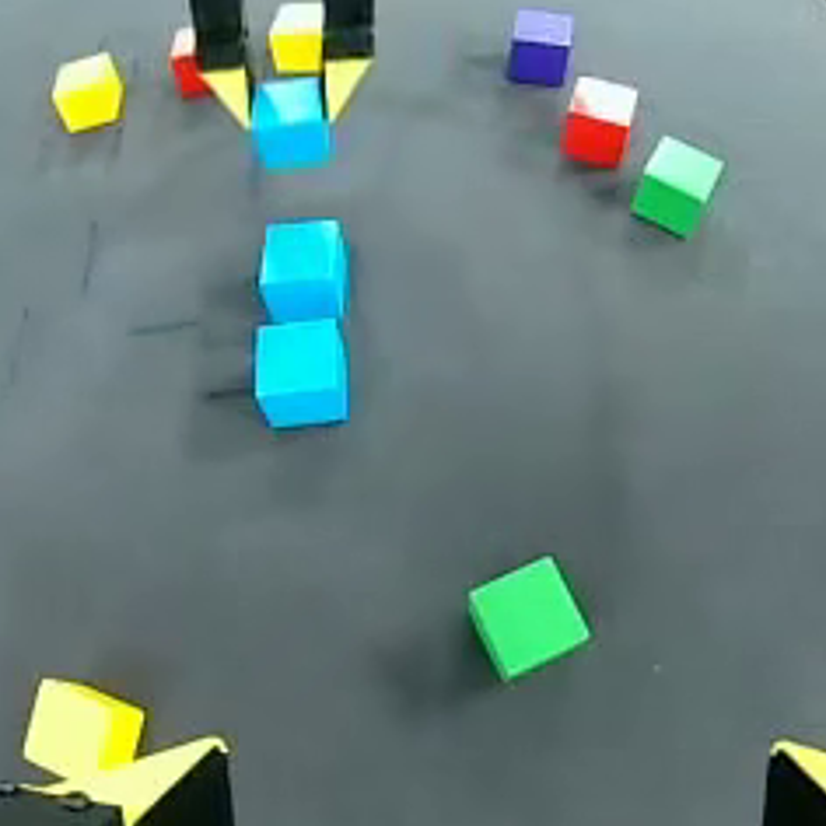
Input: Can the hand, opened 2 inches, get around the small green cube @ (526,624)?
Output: yes
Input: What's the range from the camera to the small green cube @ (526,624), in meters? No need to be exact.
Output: about 0.23 meters
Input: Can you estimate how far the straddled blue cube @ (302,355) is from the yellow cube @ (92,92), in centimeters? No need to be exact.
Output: about 23 centimeters
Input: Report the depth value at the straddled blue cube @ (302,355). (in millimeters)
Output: about 259 millimeters
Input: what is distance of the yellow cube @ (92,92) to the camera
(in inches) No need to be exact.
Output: about 12 inches
